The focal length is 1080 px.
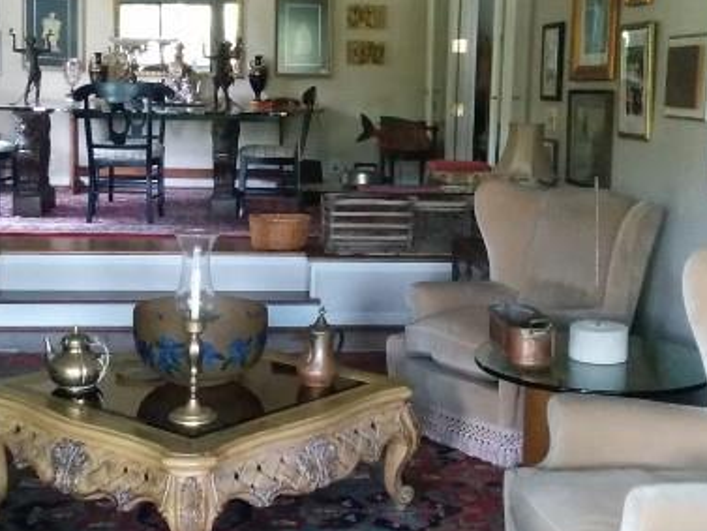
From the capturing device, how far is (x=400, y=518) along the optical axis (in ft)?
10.4

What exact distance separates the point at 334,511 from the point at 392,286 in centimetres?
240

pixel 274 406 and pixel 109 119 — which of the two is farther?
pixel 109 119

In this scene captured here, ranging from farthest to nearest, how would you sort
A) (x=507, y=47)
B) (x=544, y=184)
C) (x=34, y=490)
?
(x=507, y=47) → (x=544, y=184) → (x=34, y=490)

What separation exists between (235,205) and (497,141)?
199 cm

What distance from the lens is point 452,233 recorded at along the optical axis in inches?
216

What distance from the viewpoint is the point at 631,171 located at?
4.40 metres

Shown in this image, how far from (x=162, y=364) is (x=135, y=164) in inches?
169

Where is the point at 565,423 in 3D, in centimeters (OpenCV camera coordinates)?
(50, 38, 261)

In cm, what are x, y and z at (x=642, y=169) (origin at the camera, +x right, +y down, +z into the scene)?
(113, -38, 428)

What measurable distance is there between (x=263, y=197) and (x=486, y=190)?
3770mm

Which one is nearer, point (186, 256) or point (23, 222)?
point (186, 256)

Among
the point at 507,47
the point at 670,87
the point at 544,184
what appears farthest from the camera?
the point at 507,47

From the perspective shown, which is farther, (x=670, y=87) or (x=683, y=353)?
(x=670, y=87)

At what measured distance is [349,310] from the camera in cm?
553

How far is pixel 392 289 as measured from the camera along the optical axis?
5529 millimetres

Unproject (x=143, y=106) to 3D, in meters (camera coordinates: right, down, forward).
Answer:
(-1.37, -1.04, 6.98)

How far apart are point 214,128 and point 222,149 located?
24 centimetres

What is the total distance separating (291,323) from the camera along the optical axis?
543cm

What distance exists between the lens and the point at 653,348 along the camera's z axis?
3.44 m

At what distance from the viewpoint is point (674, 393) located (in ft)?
9.72

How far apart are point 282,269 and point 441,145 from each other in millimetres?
3152

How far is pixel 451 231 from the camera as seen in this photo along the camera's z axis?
5.49 meters
